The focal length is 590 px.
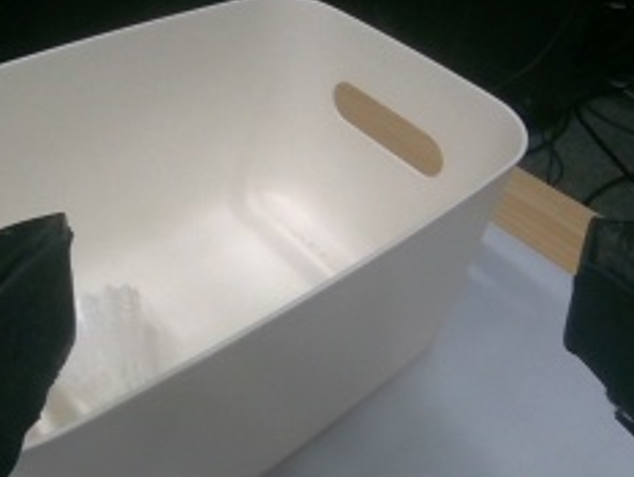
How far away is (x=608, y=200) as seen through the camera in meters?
1.470

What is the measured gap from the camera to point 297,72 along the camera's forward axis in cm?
35.8

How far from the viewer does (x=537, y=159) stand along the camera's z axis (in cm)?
157.1

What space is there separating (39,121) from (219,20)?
0.367 feet

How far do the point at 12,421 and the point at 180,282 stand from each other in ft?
0.979

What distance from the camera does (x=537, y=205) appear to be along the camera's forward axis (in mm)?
485

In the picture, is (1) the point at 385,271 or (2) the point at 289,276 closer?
(1) the point at 385,271

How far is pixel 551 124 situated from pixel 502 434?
1.515m

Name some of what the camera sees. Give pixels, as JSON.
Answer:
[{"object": "bin", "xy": [393, 121]}]

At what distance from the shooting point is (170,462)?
19.8cm

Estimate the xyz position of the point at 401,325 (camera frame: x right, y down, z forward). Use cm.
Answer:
(3.7, 3.9, 27.2)

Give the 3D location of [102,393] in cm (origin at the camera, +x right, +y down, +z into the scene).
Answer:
(-11.4, 8.3, 30.8)

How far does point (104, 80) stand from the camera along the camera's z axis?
0.968ft

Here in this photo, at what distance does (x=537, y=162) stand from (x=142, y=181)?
1.393 m

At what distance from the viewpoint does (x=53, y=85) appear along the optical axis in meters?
0.276

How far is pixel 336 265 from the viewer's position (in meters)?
0.383

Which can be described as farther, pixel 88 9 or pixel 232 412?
pixel 88 9

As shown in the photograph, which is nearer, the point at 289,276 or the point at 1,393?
the point at 1,393
